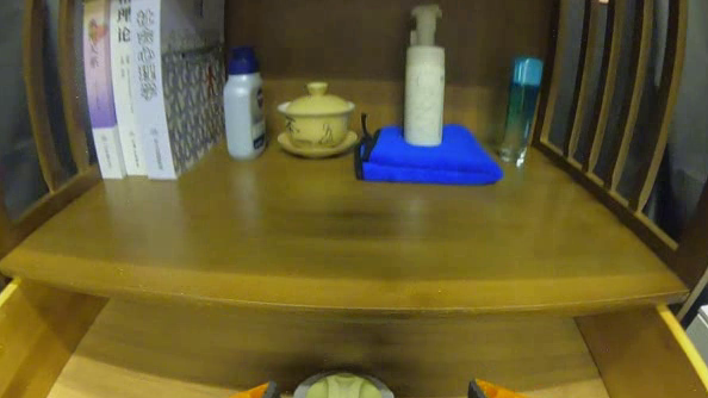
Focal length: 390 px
- measured depth of the folded blue cloth near <430, 156> (cm): 37.5
- estimated depth of the blue bottle near <521, 105> (cm): 39.7
- spatial distance the folded blue cloth near <430, 156> to the pump bottle near <423, 79> (cm): 10.3
- range the blue bottle near <521, 105> to the spot at pixel <479, 134> (cm): 11.6
- distance the spot at pixel <247, 213> to the white bottle near <244, 105> (cm): 14.5
- z offset the lidded yellow cup near <317, 118> from the spot at pixel <247, 213> (cm): 7.7
- range the spot at pixel <391, 254> to the lidded yellow cup near <317, 118> (cm): 19.5
- the white bottle near <244, 105> depth (cm): 37.8
